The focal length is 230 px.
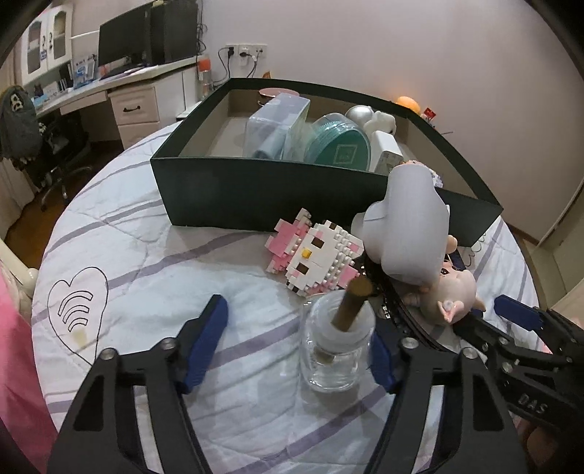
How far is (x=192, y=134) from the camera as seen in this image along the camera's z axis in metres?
0.163

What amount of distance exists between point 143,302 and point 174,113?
1.153m

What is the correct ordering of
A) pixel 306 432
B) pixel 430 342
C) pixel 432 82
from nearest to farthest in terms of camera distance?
pixel 306 432, pixel 430 342, pixel 432 82

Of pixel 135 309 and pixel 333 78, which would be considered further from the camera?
pixel 333 78

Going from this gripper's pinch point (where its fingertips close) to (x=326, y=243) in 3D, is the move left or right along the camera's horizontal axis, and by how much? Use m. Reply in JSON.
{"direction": "right", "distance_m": 0.021}

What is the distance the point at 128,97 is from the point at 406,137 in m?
1.111

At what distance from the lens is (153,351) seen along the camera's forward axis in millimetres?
66

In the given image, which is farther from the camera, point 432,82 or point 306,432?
point 432,82

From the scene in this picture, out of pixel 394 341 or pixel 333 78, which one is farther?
pixel 333 78

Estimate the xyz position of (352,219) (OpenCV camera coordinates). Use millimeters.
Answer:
(42, -13, 139)

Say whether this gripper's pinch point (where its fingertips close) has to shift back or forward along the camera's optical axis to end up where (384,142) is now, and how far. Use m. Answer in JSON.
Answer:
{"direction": "forward", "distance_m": 0.054}

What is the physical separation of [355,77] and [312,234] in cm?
132.0

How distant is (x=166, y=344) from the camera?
0.070 m

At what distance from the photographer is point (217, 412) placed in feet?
0.257

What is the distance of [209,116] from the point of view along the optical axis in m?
0.196

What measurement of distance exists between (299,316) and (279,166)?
0.080 meters

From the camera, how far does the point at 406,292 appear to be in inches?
4.57

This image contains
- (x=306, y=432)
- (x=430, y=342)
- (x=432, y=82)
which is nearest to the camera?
(x=306, y=432)

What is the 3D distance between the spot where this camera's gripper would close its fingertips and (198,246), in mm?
65

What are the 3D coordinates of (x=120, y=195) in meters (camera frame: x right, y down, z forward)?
(-0.145, -0.039, 0.156)

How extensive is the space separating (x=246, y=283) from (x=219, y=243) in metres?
0.034

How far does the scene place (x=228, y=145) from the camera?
8.66 inches

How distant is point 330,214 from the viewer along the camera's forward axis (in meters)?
0.138

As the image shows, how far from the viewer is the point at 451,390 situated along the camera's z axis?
0.170 ft

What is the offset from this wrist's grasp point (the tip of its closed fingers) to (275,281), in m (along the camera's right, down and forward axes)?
(-0.006, -0.011, -0.002)

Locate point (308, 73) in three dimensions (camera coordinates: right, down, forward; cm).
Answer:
(12.3, -94.8, 101.5)

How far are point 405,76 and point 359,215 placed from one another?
1.367 m
